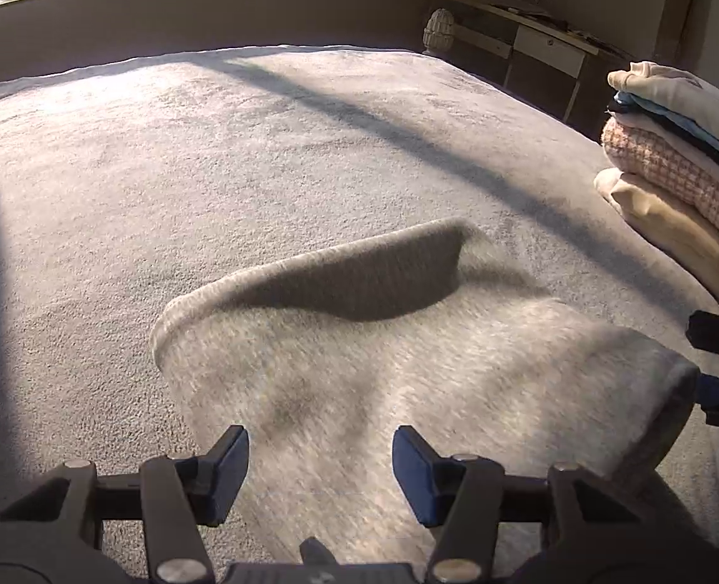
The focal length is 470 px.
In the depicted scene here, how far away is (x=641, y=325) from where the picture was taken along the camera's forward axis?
0.37m

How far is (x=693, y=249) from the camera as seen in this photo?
1.685 ft

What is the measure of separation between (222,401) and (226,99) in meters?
0.51

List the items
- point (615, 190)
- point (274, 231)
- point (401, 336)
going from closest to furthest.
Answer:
1. point (401, 336)
2. point (274, 231)
3. point (615, 190)

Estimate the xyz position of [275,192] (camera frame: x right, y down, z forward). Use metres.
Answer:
(-0.074, -0.090, 0.408)

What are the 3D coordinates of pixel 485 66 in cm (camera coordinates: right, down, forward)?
(47.4, -83.2, 153.8)

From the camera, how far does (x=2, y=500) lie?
0.512ft

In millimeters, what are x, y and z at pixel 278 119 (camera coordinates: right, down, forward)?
(-98, -217, 551)

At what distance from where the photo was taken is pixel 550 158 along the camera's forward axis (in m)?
0.65

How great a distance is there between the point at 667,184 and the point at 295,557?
2.009ft

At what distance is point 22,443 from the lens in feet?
0.60

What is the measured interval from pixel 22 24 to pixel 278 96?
1.19 m

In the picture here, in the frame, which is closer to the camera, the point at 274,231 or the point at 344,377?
the point at 344,377

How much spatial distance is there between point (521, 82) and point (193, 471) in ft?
5.54

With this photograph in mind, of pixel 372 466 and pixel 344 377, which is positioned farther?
pixel 344 377

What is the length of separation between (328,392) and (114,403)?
0.374ft

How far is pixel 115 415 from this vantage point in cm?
21.1

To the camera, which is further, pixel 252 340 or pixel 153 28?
pixel 153 28

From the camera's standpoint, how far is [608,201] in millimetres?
586

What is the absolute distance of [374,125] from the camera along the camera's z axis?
1.926 feet

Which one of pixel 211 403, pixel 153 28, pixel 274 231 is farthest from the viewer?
pixel 153 28

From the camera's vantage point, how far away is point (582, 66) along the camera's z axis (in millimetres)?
1265

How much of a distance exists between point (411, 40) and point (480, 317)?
1.83 m
